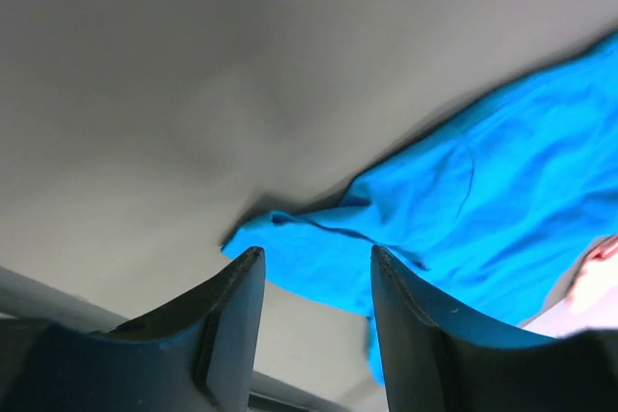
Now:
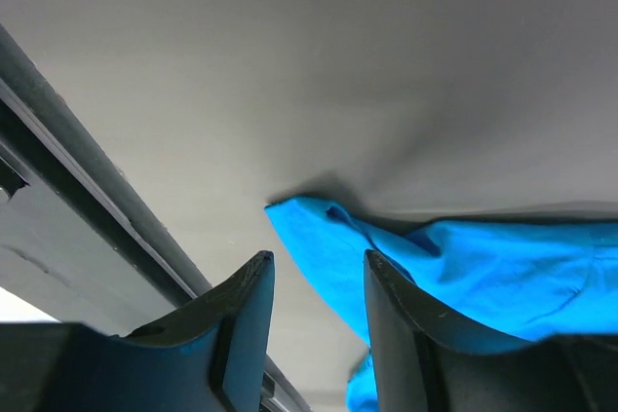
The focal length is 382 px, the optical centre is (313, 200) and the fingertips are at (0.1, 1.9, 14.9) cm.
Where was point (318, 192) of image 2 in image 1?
[257, 211]
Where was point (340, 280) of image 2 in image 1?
[311, 272]
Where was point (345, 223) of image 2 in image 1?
[290, 221]
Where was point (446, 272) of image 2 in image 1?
[383, 214]
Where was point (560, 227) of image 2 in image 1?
[435, 133]
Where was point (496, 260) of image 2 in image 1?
[410, 183]
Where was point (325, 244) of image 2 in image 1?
[284, 250]
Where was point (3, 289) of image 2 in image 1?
out of view
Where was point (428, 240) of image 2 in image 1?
[356, 197]
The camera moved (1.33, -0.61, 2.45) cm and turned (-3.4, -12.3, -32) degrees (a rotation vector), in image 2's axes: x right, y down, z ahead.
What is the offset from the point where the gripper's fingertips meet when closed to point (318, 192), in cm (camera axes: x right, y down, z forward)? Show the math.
In image 1: (257, 211)
Lens distortion: small
Without the rotation = (257, 211) rotated by (3.4, 12.3, 32) degrees = (344, 181)
Shift in x = 344 - 318 = 26 px
Pixels from centre = 344 - 313 = 31 px
Depth = (focal length * move right - pixels from centre * move ahead) / shift = (382 * 1.33 - 31 * 2.45) / 26 = (508.06 - 75.95) / 26 = 432.11 / 26 = 16.6 cm
Right of the camera = (x - centre x) * depth / focal length = (318 - 313) * 16.6 / 382 = 0.2 cm
Down from the camera = (y - centre y) * depth / focal length = (192 - 200) * 16.6 / 382 = -0.3 cm
From the fingertips = (right, down, depth) - fingertips = (0.2, -0.3, 16.6) - (0.1, 1.9, 14.9) = (0.1, -2.2, 1.7) cm
Between the fingers? no
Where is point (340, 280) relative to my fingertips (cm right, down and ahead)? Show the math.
In image 1: (311, 272)
Lens distortion: small
Without the rotation = (311, 272) rotated by (3.4, 12.3, 32) degrees = (357, 261)
Shift in y = 261 - 280 = -19 px
Pixels from centre = 261 - 200 = 61 px
Depth = (focal length * move down - pixels from centre * move ahead) / shift = (382 * (-0.61) - 61 * 2.45) / (-19) = (-233.02 - 149.45) / (-19) = -382.47 / (-19) = 20.1 cm
Right of the camera = (x - centre x) * depth / focal length = (340 - 313) * 20.1 / 382 = 1.4 cm
Down from the camera = (y - centre y) * depth / focal length = (280 - 200) * 20.1 / 382 = 4.2 cm
From the fingertips = (right, down, depth) - fingertips = (1.4, 4.2, 20.1) - (0.1, 1.9, 14.9) = (1.3, 2.3, 5.2) cm
Between the fingers? no
